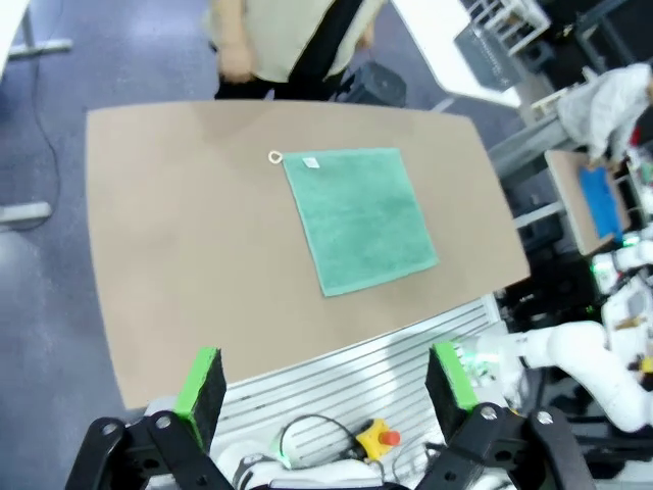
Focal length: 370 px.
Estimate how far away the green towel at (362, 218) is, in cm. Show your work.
Real size ≈ 33.5 cm
Endpoints: (341, 150), (382, 282)
Size in the image = sqrt((382 - 341)^2 + (282 - 150)^2) = 138 px
Distance from the camera = focal length * real size / size in the image = 370 * 33.5 / 138 = 89.8 cm
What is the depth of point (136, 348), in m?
0.573
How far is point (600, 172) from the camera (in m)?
2.030
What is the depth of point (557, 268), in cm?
188.3
